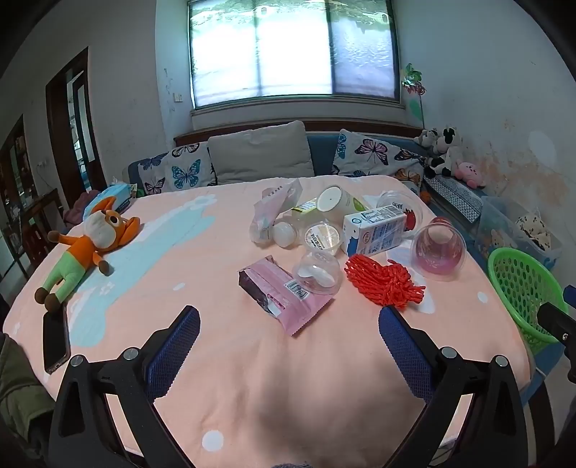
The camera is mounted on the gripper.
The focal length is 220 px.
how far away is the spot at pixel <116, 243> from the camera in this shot Approximately 407 millimetres.
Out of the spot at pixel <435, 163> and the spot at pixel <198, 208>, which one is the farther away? That's the spot at pixel <435, 163>.
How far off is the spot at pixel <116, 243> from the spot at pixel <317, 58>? Estimated: 2169 millimetres.
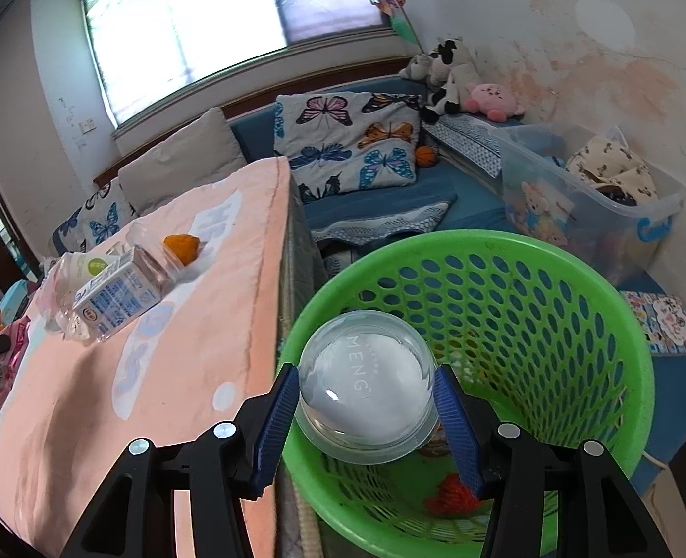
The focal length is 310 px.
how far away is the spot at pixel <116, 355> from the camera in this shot Approximately 269 millimetres.
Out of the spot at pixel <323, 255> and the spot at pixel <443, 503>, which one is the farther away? That's the spot at pixel <323, 255>.
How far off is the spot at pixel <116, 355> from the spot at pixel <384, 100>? Estimated: 1214 millimetres.
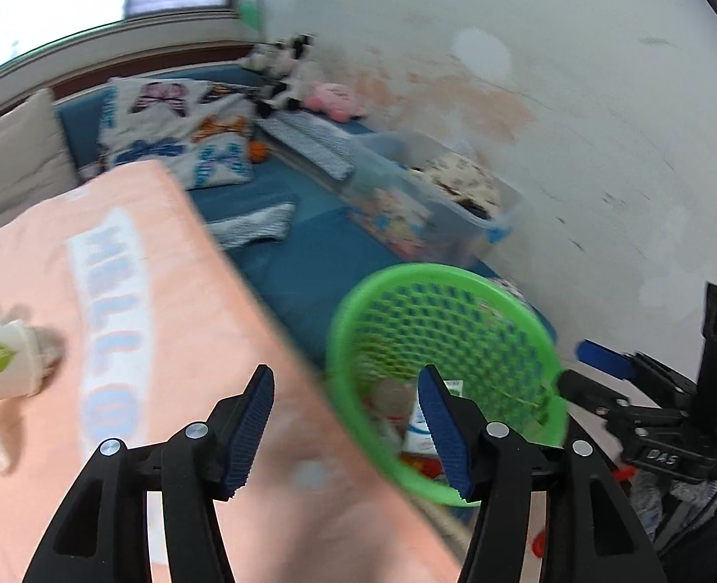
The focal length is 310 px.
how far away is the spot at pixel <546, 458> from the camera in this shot Approximately 65 millimetres.
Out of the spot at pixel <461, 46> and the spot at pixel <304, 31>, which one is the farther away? That's the spot at pixel <304, 31>.
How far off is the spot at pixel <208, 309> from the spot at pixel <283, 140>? Estimated: 975 millimetres.
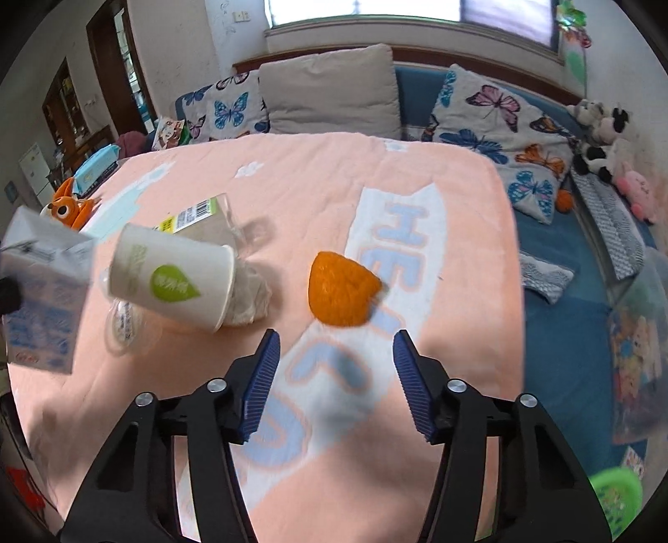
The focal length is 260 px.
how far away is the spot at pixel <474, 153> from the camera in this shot Approximately 313 millimetres.
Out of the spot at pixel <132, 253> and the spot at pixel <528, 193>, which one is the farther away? That's the spot at pixel <528, 193>.
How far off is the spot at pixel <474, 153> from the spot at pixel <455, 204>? Estimated: 138 millimetres.
